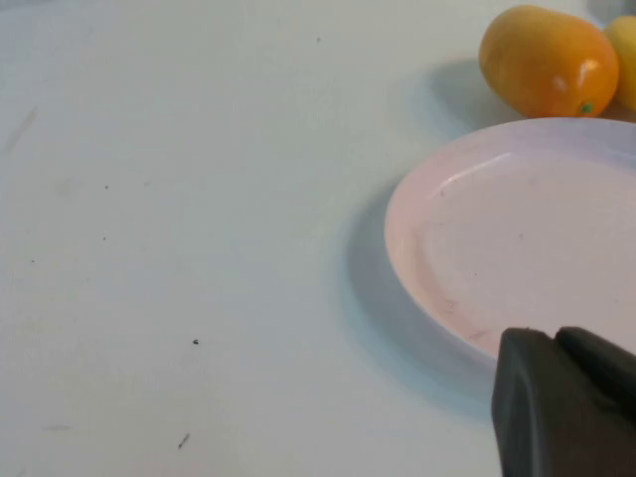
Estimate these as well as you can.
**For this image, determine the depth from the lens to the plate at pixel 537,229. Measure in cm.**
approximately 31.2 cm

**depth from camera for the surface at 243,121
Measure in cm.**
approximately 43.9 cm

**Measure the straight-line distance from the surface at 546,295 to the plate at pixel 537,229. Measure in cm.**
approximately 4.6 cm

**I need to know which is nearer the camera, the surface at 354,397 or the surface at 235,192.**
the surface at 354,397

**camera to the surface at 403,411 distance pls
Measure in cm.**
approximately 24.8 cm

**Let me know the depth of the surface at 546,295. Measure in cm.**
approximately 28.0 cm

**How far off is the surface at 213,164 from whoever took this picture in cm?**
approximately 40.3 cm

